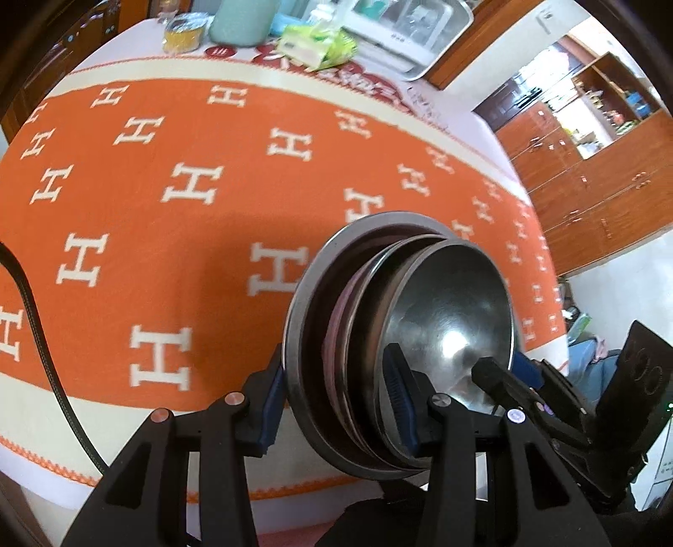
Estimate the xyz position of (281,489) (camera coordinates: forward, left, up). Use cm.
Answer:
(14.8, 4.0, -15.4)

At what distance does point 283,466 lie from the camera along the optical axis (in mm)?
155

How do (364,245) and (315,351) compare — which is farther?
(364,245)

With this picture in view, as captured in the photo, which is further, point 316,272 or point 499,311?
point 499,311

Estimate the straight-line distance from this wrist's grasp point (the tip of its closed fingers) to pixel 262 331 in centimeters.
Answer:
7.3

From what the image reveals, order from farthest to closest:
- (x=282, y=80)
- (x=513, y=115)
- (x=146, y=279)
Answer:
(x=513, y=115), (x=282, y=80), (x=146, y=279)

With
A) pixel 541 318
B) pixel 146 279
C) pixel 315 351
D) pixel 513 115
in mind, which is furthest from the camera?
pixel 513 115

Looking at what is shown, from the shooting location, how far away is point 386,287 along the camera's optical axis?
0.345 ft

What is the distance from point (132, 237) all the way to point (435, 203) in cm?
35.2

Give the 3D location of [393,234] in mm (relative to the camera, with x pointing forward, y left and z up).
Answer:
(142, -33, 29)

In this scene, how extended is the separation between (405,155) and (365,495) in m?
0.41

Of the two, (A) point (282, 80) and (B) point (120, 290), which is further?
(A) point (282, 80)

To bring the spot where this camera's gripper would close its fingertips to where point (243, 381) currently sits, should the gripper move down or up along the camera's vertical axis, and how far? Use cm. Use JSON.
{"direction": "down", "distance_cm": 3.2}

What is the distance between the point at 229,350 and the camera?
0.549ft

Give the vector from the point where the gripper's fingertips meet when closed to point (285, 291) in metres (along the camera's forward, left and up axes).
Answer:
(0.069, 0.038, 0.030)

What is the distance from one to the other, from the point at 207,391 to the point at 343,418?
105 mm

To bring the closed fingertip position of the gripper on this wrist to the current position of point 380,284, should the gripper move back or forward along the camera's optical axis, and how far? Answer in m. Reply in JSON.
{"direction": "back", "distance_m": 0.023}

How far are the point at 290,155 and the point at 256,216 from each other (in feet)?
0.28

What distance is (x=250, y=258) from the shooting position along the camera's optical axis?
7.67 inches

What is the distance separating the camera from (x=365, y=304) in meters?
0.10

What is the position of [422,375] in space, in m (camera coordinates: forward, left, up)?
(0.093, -0.034, -0.035)

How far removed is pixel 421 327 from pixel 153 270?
18.8 cm

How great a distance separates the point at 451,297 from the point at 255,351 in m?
0.14

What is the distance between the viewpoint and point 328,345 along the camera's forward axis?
108mm

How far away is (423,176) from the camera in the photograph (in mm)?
338

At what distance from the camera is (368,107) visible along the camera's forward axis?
34.5 centimetres

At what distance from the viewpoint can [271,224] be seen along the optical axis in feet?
0.69
